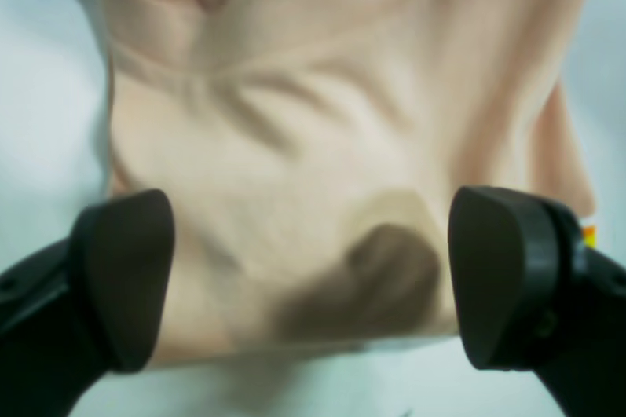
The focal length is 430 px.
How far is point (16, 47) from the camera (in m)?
0.17
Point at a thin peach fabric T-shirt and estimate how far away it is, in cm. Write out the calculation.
Position in the image: (336, 89)
Edge pixels: (112, 160), (581, 160)
Size in pixels = 581 - 112 = 469 px
Real size ≈ 17.3 cm
Distance from the camera = focal length × real size / size in pixels = 430 × 17.3 / 469 = 15.9 cm
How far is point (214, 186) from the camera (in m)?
0.15
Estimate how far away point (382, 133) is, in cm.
15.6
